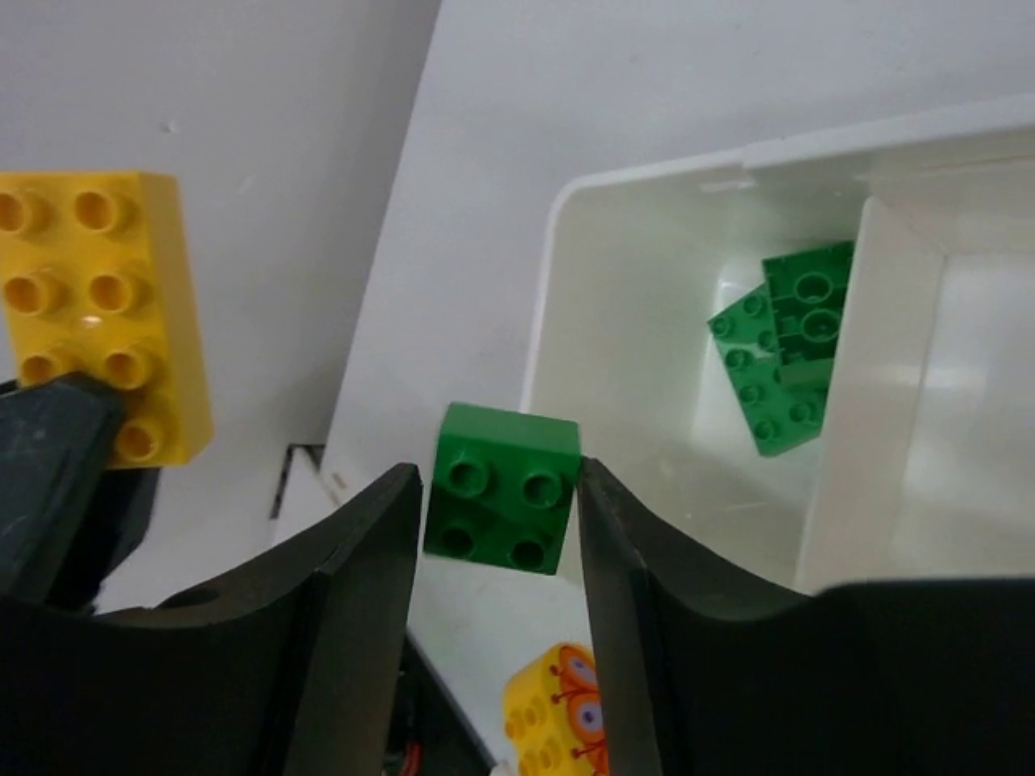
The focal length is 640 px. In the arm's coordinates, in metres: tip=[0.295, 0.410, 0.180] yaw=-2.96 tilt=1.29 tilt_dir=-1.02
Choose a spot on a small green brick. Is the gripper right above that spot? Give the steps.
Small green brick: at (503, 485)
Spot straight below the gripper: (498, 475)
Offset right in the image ≈ 0.007 m
Offset up in the image ≈ -0.003 m
Image right, in the arm's axes = (cos(yaw), sin(yaw)) = (cos(-2.96), sin(-2.96)) = (-0.984, -0.181)
Image up, in the arm's axes = (-sin(yaw), cos(yaw)) = (0.181, -0.984)
Move = offset right × image right + offset up × image up = 0.007 × (-0.984, -0.181) + (-0.003) × (0.181, -0.984) = (-0.007, 0.002) m
New position = tip + move = (0.295, 0.410) + (-0.007, 0.002) = (0.288, 0.412) m
Distance to move = √((-0.007)² + 0.002²) = 0.007 m
Lined up (within 0.02 m)? 0.007 < 0.02, so yes
